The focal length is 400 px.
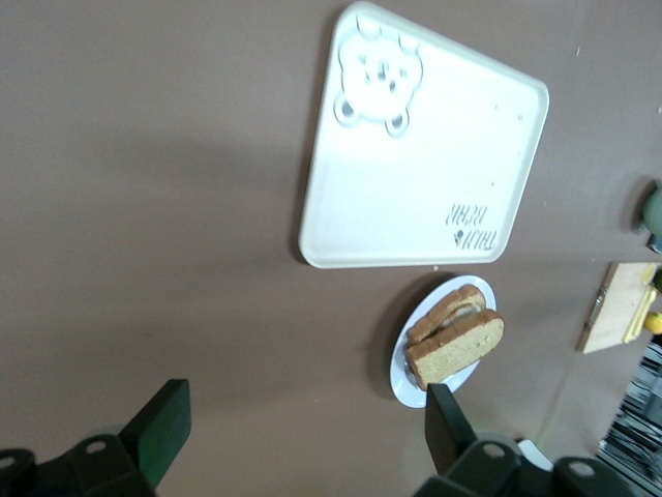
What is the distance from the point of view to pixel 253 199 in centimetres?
39.2

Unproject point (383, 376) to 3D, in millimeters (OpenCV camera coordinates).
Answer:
(73, 183, 594)

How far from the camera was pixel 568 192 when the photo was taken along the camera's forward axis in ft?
2.350

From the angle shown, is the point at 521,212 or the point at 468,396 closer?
the point at 521,212

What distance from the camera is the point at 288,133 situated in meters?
0.389

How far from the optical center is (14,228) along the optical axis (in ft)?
0.971

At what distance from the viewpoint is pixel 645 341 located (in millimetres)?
1279

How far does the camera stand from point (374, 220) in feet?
1.580

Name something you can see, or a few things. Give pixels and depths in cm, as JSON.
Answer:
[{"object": "top slice", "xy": [459, 347], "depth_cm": 54.3}, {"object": "plate", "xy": [411, 386], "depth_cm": 59.5}]

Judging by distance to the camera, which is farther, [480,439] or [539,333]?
[539,333]

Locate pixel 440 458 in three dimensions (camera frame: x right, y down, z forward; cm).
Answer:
(3.4, 6.7, 12.9)

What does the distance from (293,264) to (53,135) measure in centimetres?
24.2

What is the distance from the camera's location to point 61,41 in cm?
27.6

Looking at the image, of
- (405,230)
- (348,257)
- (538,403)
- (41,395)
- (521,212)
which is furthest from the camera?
(538,403)

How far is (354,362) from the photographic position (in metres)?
0.550

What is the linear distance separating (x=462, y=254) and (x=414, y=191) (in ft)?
0.517

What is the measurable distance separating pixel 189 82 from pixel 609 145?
0.759 metres

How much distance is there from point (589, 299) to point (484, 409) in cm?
37.1
